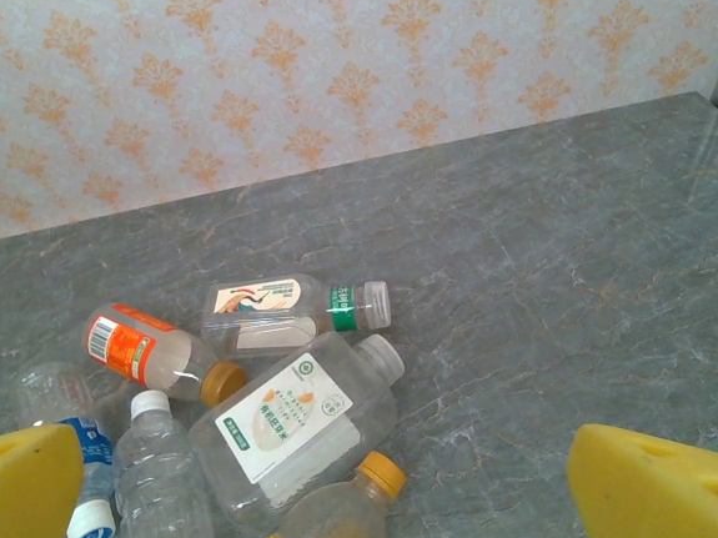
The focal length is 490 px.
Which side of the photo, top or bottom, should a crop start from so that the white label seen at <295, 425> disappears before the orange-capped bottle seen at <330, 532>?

top

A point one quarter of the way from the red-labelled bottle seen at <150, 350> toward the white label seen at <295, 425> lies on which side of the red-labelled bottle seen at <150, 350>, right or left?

right

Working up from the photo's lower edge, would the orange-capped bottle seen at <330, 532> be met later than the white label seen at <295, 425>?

no

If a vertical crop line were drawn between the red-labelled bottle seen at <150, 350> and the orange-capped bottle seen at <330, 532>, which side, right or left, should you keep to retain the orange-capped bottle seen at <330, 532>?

right

